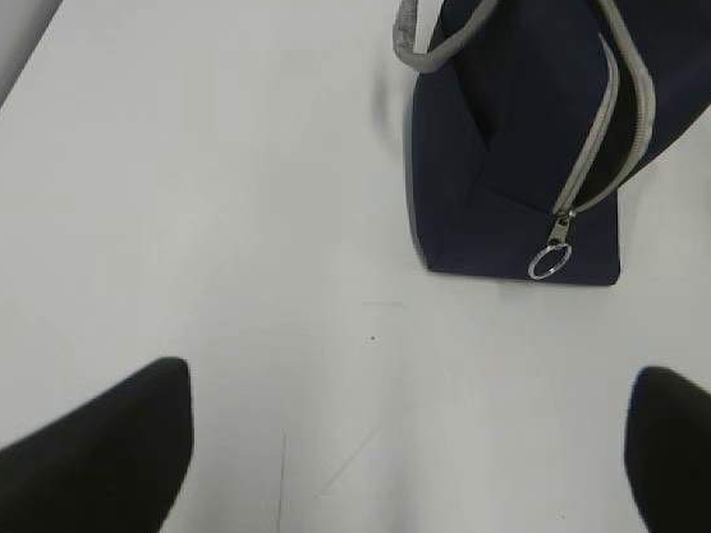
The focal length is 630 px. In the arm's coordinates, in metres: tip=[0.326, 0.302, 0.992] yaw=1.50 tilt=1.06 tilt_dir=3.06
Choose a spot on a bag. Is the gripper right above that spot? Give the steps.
Bag: at (556, 134)
Going straight down, the gripper lands: below the image
Gap right in the image ≈ 0.077 m
Gap up in the image ≈ 0.198 m
Image right, in the arm's axes = (cos(yaw), sin(yaw)) = (cos(1.50), sin(1.50)) = (0.071, 0.997)
Image up, in the arm's axes = (-sin(yaw), cos(yaw)) = (-0.997, 0.071)
Move = gap right × image right + gap up × image up = 0.077 × (0.071, 0.997) + 0.198 × (-0.997, 0.071) = (-0.192, 0.091) m
Goal = tip + move = (0.326, 0.302) + (-0.192, 0.091) = (0.134, 0.393) m
Length of the move = √((-0.192)² + 0.091²) = 0.212 m
Lined up (within 0.02 m)? 0.212 ≥ 0.02, so no
